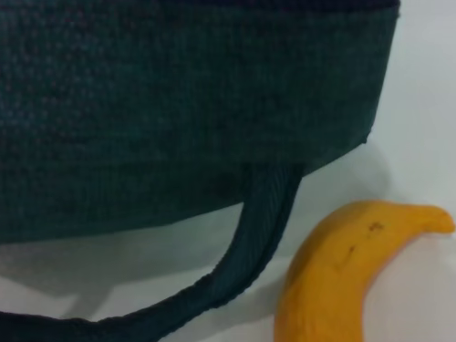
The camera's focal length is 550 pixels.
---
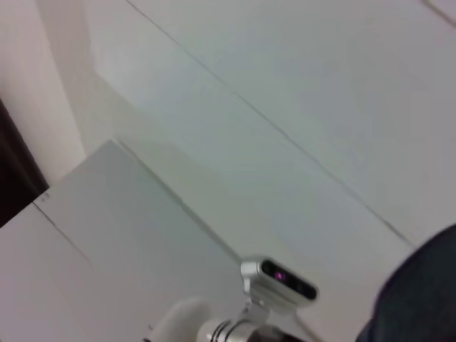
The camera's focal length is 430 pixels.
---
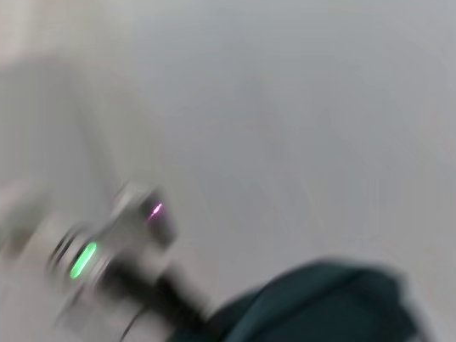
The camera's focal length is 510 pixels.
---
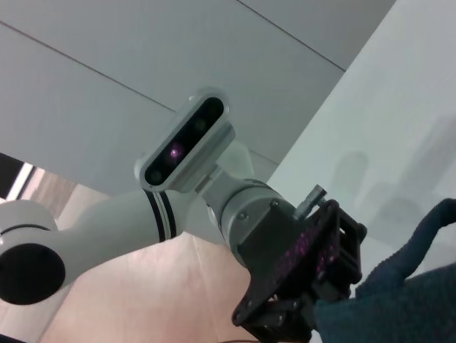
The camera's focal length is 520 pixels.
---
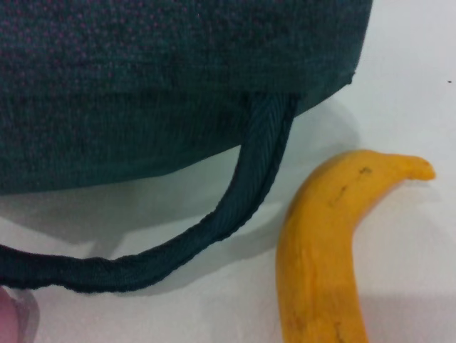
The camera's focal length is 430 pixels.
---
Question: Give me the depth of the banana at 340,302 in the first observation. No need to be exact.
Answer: 236 millimetres.

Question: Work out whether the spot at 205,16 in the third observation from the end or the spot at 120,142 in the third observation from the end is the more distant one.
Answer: The spot at 120,142 in the third observation from the end.

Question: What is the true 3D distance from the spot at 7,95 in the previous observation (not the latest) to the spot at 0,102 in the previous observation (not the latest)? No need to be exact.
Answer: 29 millimetres.

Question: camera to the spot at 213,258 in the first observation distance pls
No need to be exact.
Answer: 284 millimetres.

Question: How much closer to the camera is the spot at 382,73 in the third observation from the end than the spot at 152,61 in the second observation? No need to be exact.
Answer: 342 millimetres.

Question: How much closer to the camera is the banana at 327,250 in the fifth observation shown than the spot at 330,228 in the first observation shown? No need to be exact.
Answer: 56 millimetres.

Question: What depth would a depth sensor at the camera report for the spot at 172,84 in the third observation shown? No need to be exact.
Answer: 1161 millimetres.

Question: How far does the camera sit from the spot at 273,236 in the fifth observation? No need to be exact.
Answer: 250 millimetres.

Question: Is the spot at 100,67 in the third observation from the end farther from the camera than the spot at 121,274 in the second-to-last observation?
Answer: No.

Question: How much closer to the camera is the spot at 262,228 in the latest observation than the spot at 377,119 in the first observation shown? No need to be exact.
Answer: 83 millimetres.

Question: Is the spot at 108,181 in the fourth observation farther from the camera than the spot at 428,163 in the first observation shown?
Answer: Yes.

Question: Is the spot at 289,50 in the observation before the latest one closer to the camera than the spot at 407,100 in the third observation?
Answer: No.

